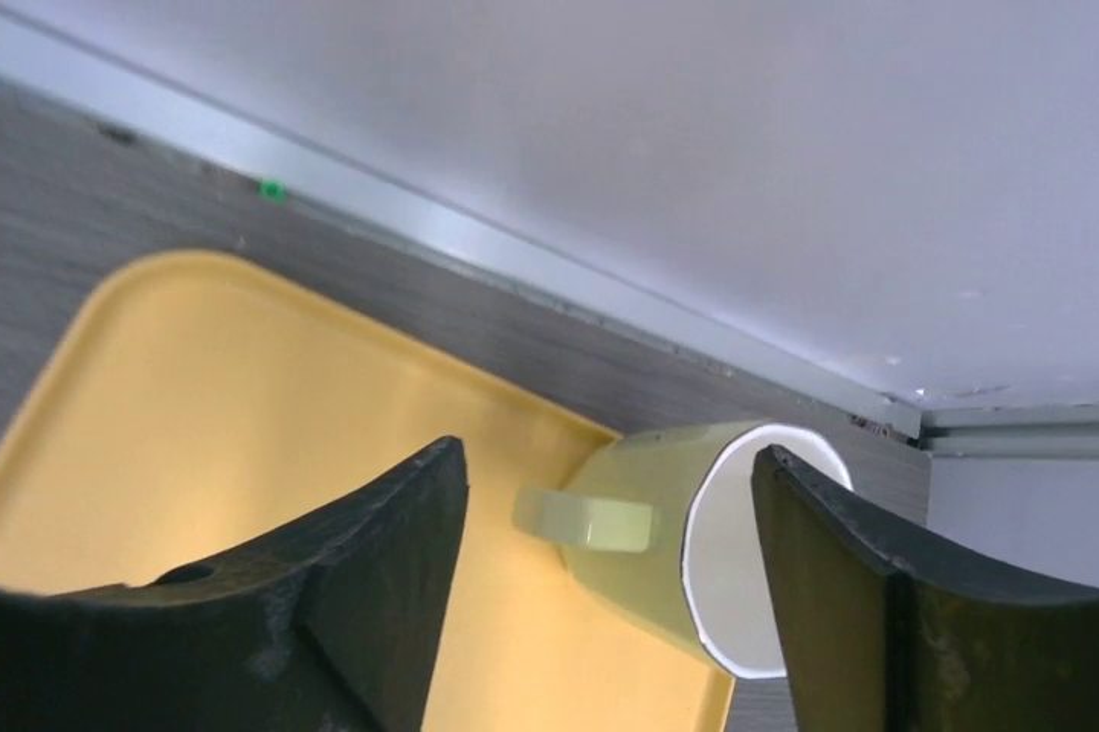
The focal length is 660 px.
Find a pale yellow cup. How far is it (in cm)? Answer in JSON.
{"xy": [649, 519], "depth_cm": 20.8}
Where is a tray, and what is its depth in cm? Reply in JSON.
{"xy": [226, 400], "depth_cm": 23.1}
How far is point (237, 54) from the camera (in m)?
0.214
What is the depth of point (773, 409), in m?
0.383
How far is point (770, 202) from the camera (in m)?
0.245
